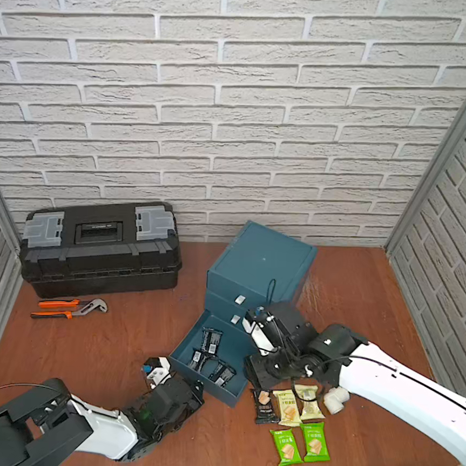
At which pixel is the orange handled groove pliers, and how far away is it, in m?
(75, 306), 1.075 m
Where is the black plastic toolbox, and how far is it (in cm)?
(91, 249), 98.7 cm
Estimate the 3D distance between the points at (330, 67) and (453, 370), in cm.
78.7
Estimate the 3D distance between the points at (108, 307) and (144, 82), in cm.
56.5
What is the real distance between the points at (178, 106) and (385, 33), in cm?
45.6
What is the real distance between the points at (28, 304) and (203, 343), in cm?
49.8
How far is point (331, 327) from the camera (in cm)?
59.1
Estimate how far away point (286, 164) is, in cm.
105.0
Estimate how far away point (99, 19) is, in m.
0.787
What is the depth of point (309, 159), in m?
1.043
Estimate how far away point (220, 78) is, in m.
0.876
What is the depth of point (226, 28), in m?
0.796
